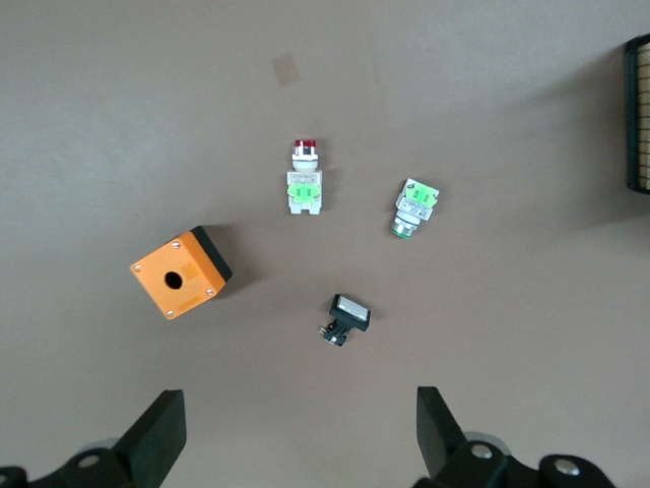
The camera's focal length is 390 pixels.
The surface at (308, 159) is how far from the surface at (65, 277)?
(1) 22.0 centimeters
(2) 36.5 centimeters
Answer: 2
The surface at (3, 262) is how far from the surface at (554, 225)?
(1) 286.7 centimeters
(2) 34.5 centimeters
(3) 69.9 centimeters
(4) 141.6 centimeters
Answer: 3
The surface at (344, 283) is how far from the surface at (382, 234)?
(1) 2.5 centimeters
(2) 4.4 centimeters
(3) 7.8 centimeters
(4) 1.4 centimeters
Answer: 3
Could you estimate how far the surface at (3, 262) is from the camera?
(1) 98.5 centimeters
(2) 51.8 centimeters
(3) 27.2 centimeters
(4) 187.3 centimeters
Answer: 2
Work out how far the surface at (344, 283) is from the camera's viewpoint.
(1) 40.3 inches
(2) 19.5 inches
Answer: 2
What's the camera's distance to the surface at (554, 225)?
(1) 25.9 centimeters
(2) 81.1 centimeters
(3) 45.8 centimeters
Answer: 3
